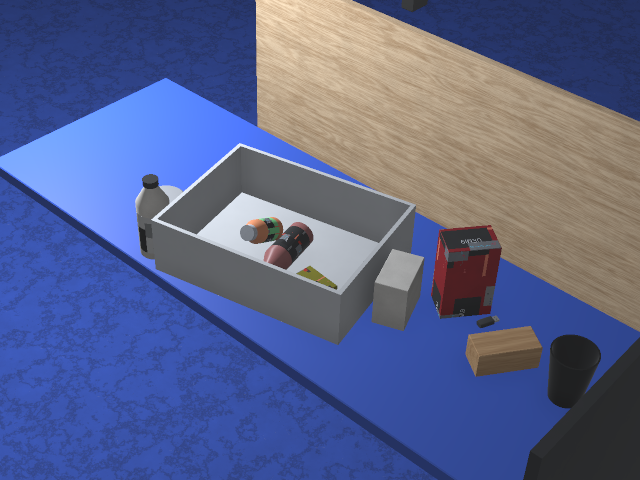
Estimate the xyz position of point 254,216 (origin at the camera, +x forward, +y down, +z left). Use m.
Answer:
(2.127, -0.048, 0.134)

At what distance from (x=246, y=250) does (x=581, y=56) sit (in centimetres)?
242.3

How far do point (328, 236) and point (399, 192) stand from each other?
0.618 meters

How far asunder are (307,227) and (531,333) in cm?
48.5

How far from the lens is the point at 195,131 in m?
2.372

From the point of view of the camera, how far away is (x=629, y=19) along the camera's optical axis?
14.084 ft

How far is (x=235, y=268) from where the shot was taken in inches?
73.78

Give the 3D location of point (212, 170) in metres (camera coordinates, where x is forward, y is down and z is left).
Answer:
(2.047, -0.137, 0.212)

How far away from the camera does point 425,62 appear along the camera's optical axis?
7.852ft

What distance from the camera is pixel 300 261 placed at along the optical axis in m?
2.020

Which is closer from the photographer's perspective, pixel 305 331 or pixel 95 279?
pixel 305 331

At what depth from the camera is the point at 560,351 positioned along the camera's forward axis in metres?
1.745

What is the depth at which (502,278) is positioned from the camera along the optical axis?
78.77 inches

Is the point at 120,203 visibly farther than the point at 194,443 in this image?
No

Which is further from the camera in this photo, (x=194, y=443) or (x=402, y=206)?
(x=194, y=443)

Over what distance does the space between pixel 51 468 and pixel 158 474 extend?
9.89 inches

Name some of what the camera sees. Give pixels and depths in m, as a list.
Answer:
- cup (567, 378): 1.691 m
- bottle (289, 245): 1.978 m

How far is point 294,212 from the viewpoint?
214.1 centimetres
